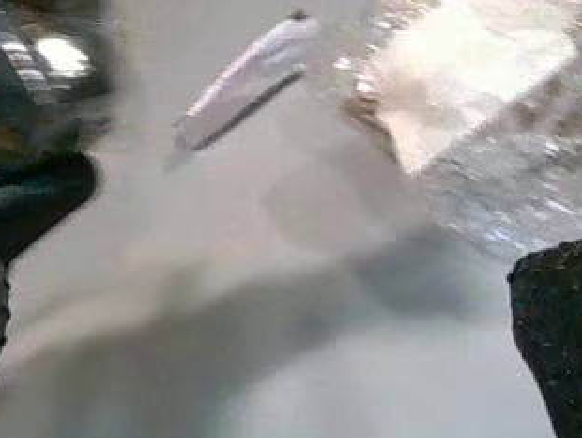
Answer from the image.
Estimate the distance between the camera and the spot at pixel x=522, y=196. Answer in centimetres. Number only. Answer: 24.7
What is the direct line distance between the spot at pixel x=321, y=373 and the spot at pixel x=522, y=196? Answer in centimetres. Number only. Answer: 8.7
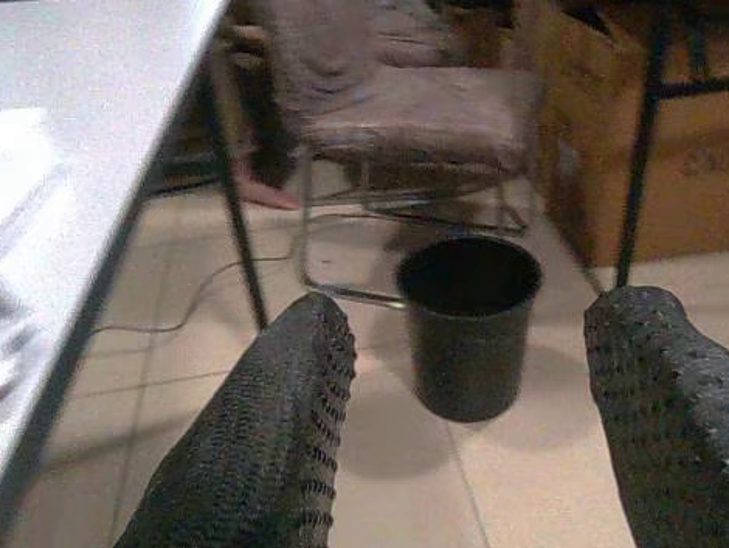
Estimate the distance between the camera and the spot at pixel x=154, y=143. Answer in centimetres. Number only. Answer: 43.1
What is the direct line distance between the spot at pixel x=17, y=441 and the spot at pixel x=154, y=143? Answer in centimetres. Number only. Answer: 25.3
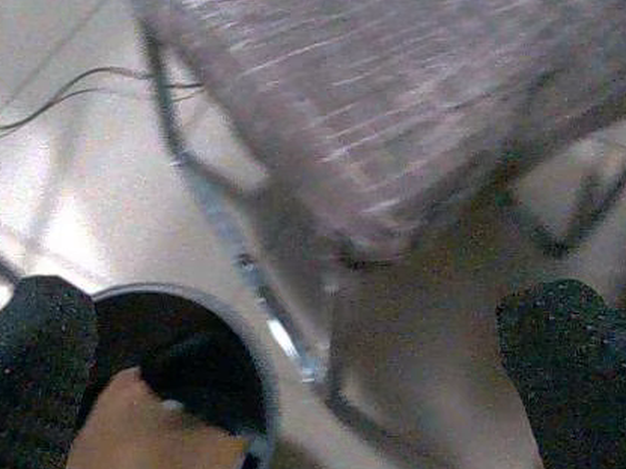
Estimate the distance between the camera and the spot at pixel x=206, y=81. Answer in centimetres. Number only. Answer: 43.8
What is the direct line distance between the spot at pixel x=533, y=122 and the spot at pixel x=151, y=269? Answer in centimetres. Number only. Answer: 55.5
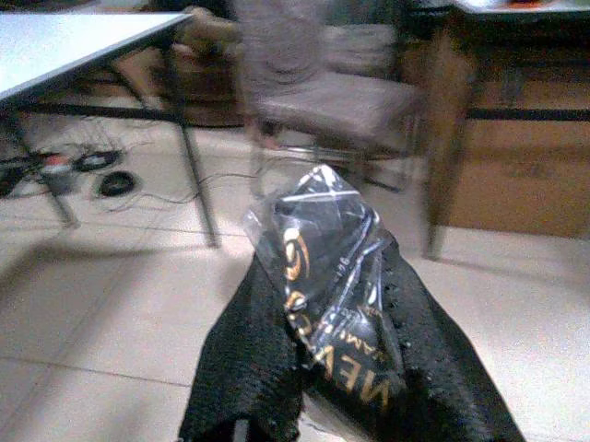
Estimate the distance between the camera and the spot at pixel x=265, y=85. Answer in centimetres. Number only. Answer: 119.0
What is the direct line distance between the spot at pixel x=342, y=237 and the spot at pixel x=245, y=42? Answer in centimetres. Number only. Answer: 116.8
